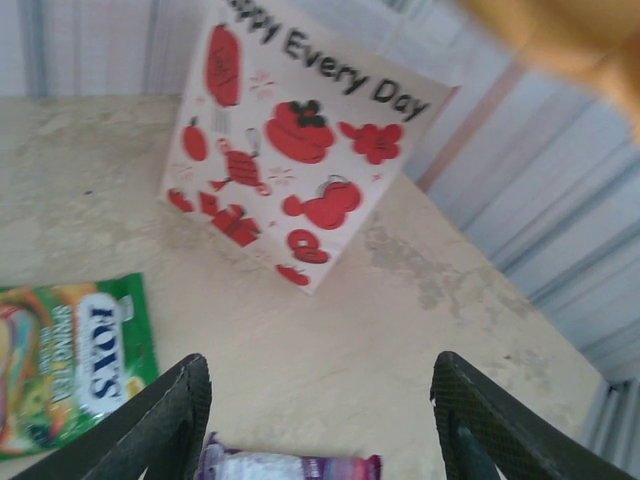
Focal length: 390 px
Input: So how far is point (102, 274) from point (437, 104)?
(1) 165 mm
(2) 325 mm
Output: (2)
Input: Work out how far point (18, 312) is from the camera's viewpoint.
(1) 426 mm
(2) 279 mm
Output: (2)
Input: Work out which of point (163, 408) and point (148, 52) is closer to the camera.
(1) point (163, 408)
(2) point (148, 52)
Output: (1)
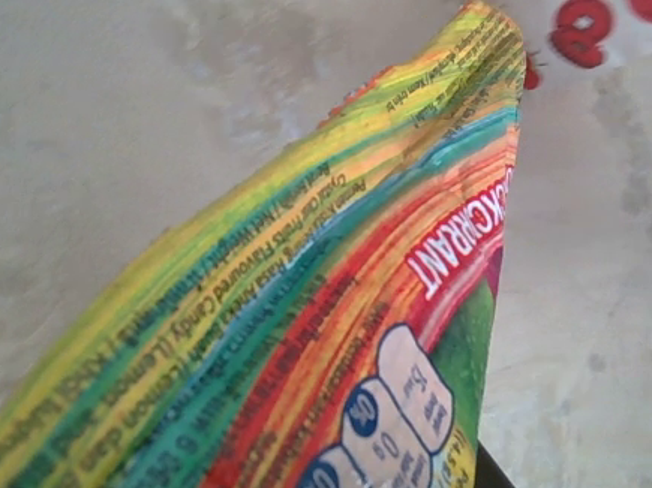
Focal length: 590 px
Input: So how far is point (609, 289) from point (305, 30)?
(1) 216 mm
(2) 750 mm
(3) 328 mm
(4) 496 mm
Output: (3)
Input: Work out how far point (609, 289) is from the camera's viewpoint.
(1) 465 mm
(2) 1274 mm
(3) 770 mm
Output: (1)
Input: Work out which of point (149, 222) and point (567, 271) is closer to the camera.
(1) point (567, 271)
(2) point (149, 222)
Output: (2)
